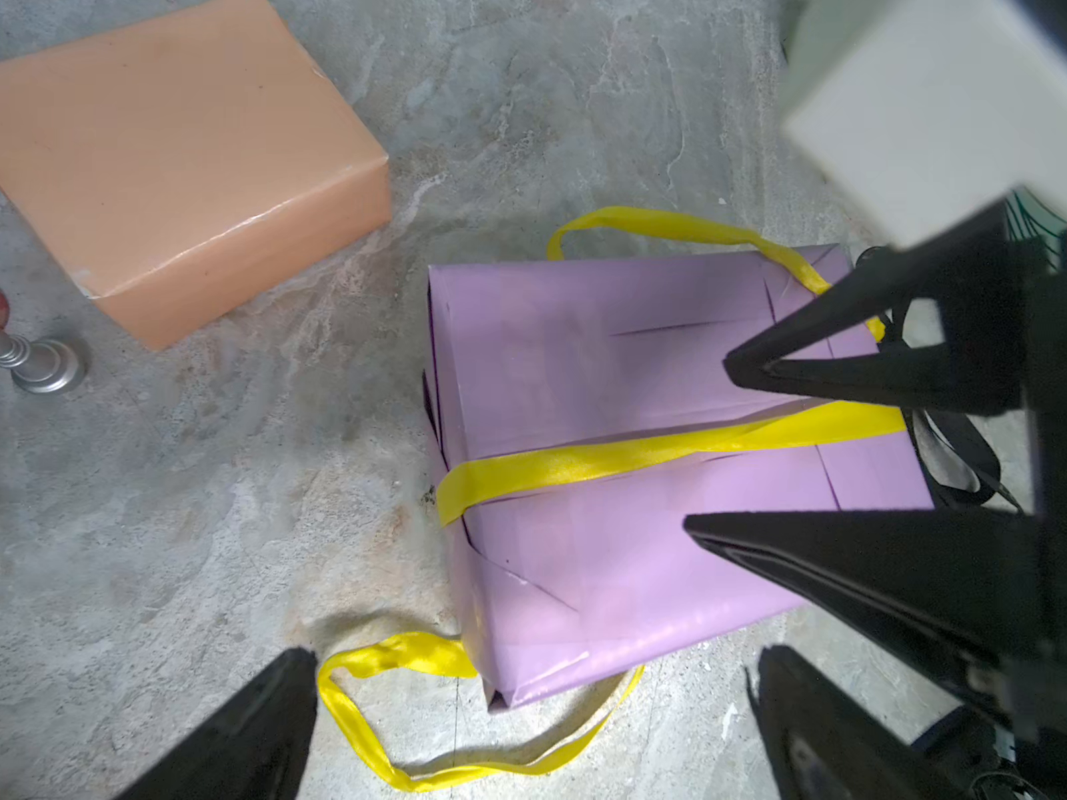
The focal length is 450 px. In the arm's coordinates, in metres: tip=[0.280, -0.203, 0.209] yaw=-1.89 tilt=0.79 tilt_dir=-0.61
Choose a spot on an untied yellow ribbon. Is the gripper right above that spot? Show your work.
Untied yellow ribbon: pixel (596, 465)
Spot straight below the gripper: (480, 615)
Error right in the image: about 0.044 m
Error up in the image: about 0.051 m
Image right, in the arm's axes = (cos(yaw), sin(yaw)) = (cos(-1.89), sin(-1.89)) = (-0.314, -0.949)
Image up, in the arm's axes = (-sin(yaw), cos(yaw)) = (0.949, -0.314)
Move = error right * image right + error up * image up = 0.044 * (-0.314, -0.949) + 0.051 * (0.949, -0.314) = (0.035, -0.058) m
New position = tip + move = (0.280, -0.203) + (0.035, -0.058) = (0.315, -0.261) m
Length of the move = sqrt(0.035^2 + (-0.058)^2) = 0.068 m
Lined up (within 0.02 m)? 0.068 >= 0.02, so no
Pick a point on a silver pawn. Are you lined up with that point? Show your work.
Silver pawn: pixel (37, 359)
Spot straight below the gripper: (480, 615)
Error right in the image: about -0.214 m
Error up in the image: about 0.109 m
Image right, in the arm's axes = (cos(yaw), sin(yaw)) = (cos(-1.89), sin(-1.89)) = (-0.314, -0.949)
Image up, in the arm's axes = (-sin(yaw), cos(yaw)) = (0.949, -0.314)
Move = error right * image right + error up * image up = -0.214 * (-0.314, -0.949) + 0.109 * (0.949, -0.314) = (0.171, 0.169) m
New position = tip + move = (0.280, -0.203) + (0.171, 0.169) = (0.451, -0.034) m
Length of the move = sqrt(0.171^2 + 0.169^2) = 0.240 m
Lined up (within 0.02 m)? 0.240 >= 0.02, so no
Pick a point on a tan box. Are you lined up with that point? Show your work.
Tan box: pixel (161, 159)
Spot straight below the gripper: (480, 615)
Error right in the image: about -0.162 m
Error up in the image: about 0.203 m
Image right, in the arm's axes = (cos(yaw), sin(yaw)) = (cos(-1.89), sin(-1.89)) = (-0.314, -0.949)
Image up, in the arm's axes = (-sin(yaw), cos(yaw)) = (0.949, -0.314)
Move = error right * image right + error up * image up = -0.162 * (-0.314, -0.949) + 0.203 * (0.949, -0.314) = (0.244, 0.090) m
New position = tip + move = (0.280, -0.203) + (0.244, 0.090) = (0.524, -0.113) m
Length of the move = sqrt(0.244^2 + 0.090^2) = 0.260 m
Lined up (within 0.02 m)? 0.260 >= 0.02, so no
